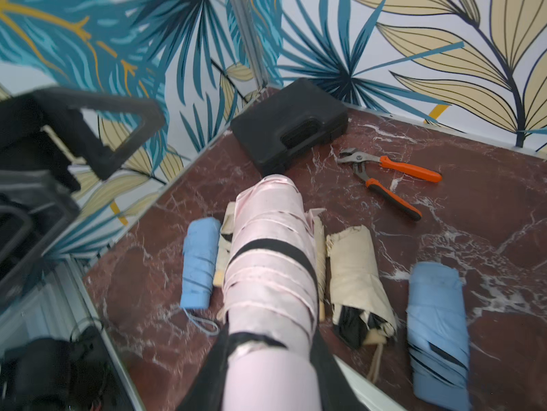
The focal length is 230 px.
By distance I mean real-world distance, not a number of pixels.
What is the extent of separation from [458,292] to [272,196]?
327mm

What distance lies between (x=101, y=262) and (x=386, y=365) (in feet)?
2.003

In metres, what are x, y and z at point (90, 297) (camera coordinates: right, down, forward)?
(-0.399, 0.187, 0.494)

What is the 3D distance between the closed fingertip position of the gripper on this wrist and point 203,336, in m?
0.361

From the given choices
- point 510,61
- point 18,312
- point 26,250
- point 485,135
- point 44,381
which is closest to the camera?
point 26,250

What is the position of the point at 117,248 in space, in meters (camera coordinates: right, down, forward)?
(-0.379, 0.097, 0.548)

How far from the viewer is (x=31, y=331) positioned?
483 mm

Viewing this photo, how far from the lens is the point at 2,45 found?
1.171 feet

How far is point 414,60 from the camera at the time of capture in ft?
1.524

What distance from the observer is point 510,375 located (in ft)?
0.955

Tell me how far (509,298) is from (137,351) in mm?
590

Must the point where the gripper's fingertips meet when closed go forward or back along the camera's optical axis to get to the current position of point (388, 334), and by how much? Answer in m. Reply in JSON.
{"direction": "forward", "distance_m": 0.210}

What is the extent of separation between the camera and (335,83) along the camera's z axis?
0.617 metres

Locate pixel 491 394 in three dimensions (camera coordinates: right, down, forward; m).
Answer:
(0.262, 0.212, 0.287)

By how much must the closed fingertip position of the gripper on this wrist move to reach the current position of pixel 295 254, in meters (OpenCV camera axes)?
(0.011, -0.031, 0.000)

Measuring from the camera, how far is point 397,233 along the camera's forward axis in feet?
1.343

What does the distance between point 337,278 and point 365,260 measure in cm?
4.9

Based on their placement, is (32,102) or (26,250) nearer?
(26,250)

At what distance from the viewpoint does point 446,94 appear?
18.51 inches

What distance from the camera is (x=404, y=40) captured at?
1.485 feet

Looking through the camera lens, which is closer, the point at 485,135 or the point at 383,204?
the point at 383,204

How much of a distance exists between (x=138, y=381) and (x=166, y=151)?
0.500 metres

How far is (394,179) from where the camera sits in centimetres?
46.3

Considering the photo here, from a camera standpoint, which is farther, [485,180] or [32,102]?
[485,180]

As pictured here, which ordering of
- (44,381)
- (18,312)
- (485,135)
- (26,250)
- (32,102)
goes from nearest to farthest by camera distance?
(26,250), (32,102), (44,381), (485,135), (18,312)

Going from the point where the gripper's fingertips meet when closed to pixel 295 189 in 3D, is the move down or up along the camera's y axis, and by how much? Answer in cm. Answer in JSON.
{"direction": "up", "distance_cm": 5.9}

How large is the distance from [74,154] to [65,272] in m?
0.553
